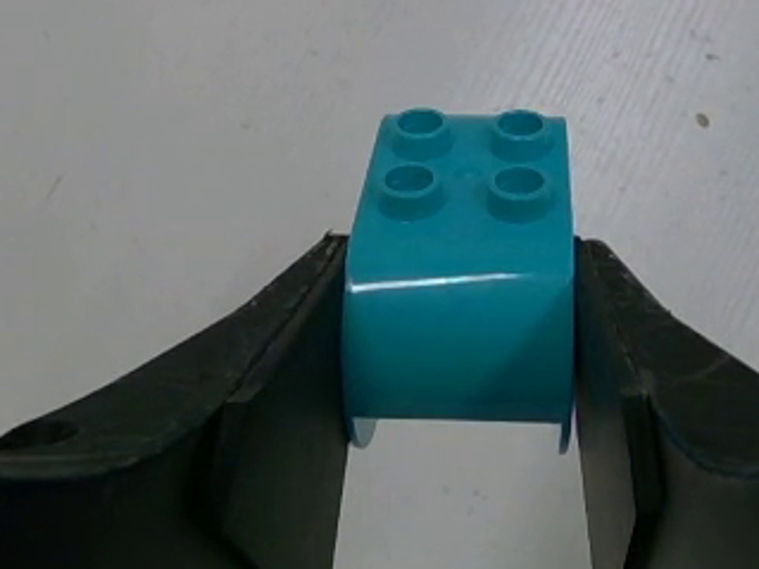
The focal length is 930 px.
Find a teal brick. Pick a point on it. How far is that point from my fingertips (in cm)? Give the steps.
Where the fingertips would meet: at (460, 258), depth ≈ 14.9 cm
Teal brick: at (458, 203), depth ≈ 13.9 cm
Forward = object depth − fingertip depth = 13.9 − 14.9 = -1.0 cm
Right of the fingertips ≈ 0.0 cm
Down from the fingertips ≈ -0.9 cm
Total distance = √(forward² + right² + down²) = √((-1.0)² + 0.0² + (-0.9)²) = 1.3 cm
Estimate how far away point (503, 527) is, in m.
0.308
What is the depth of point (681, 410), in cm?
7.9
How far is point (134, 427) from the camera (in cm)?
7.6
